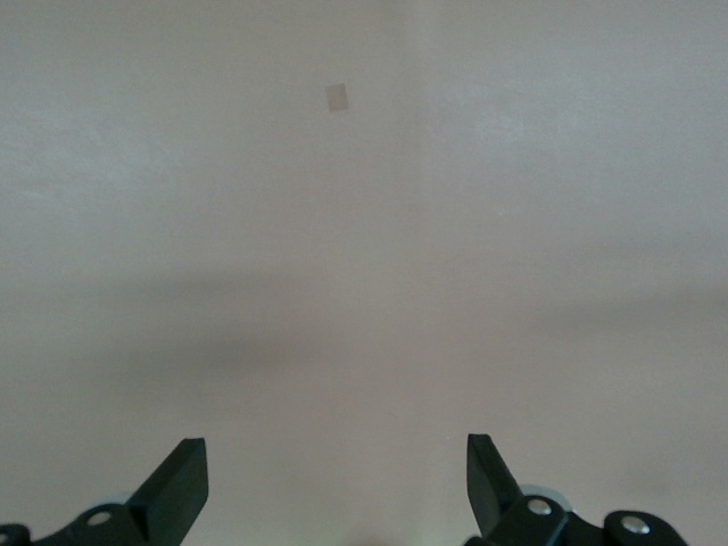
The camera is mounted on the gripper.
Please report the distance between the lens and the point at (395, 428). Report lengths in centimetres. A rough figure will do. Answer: Around 62 centimetres
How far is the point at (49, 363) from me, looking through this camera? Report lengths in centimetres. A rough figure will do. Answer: Around 59 centimetres
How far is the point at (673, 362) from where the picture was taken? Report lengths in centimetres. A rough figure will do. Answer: Around 60 centimetres
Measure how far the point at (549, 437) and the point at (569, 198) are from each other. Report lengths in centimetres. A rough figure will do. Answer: Around 33 centimetres
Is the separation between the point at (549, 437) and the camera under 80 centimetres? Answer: Yes
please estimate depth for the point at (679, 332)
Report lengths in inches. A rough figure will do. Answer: Around 23 inches
